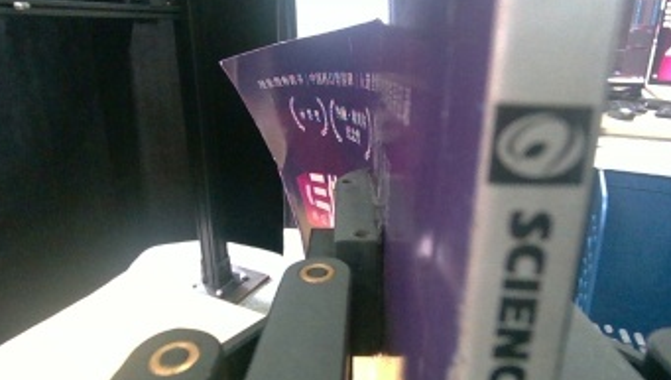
- Out of the spot at pixel (2, 276) and the spot at pixel (630, 341), which is closer in?
- the spot at pixel (630, 341)
- Can you measure the spot at pixel (264, 186) to the spot at pixel (211, 99)?
- 37cm
- Is the spot at pixel (211, 99) nearer than 200cm to the camera or not? Answer yes or no.
- yes
- Need depth of the spot at pixel (99, 272) from the camera.
- 149cm
- Which one is closer to the lens, the spot at pixel (63, 148) or the spot at pixel (264, 186), in this image?
- the spot at pixel (63, 148)
- please estimate depth for the spot at pixel (56, 14)
- 114cm
- Can you estimate how far the spot at pixel (2, 276) is from the spot at pixel (63, 148)?
- 38cm
- How far is the spot at pixel (630, 341) located from the spot at pixel (99, 272)?
- 155cm
